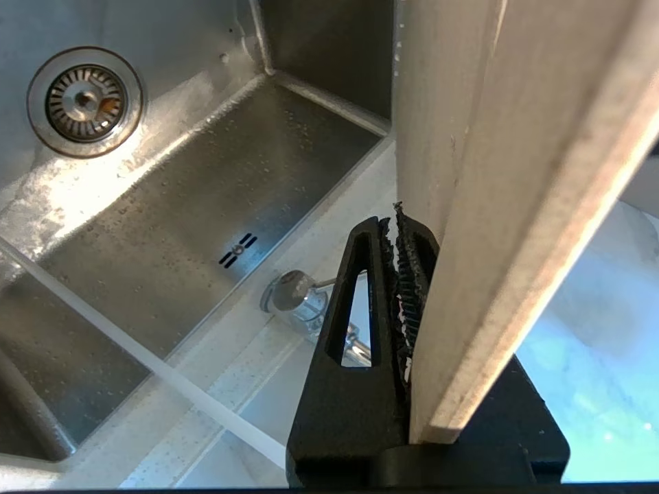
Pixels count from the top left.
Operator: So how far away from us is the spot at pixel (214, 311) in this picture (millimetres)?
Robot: 471
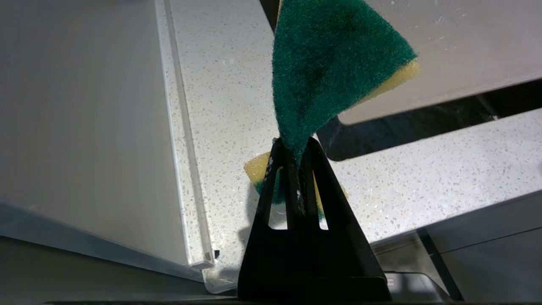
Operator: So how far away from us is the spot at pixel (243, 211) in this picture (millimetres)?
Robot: 307
